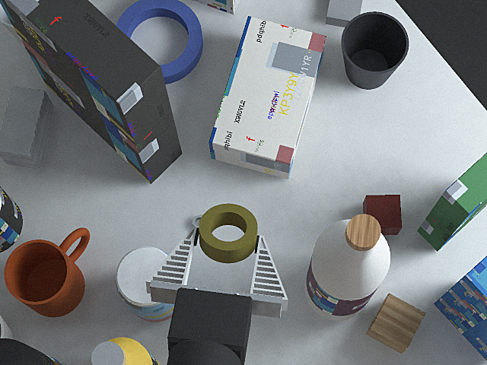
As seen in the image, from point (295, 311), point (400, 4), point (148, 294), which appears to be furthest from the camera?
point (400, 4)

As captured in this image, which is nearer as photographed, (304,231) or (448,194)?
(448,194)

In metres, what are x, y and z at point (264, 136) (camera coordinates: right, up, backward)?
(0.024, 0.053, -1.142)

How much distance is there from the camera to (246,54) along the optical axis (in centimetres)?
117.0

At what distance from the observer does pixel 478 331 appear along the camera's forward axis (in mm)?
1076

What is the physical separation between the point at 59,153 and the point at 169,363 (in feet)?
1.649

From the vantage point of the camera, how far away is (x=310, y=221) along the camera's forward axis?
1.181 meters

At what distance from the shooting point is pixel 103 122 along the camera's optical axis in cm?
109.9

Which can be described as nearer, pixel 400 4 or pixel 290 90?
pixel 290 90

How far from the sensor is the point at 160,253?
1053 mm

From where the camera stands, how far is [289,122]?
3.761 ft

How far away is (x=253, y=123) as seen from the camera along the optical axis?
3.762ft

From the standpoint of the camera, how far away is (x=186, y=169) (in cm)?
120.0

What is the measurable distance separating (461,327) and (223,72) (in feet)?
1.375

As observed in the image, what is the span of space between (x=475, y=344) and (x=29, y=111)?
579mm

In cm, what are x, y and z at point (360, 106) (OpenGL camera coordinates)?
(14.3, 9.4, -121.9)

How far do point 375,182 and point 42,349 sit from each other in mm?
437

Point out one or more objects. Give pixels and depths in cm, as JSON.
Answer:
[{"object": "box", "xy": [100, 78], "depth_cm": 93.6}, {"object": "bottle", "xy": [347, 267], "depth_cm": 93.5}]
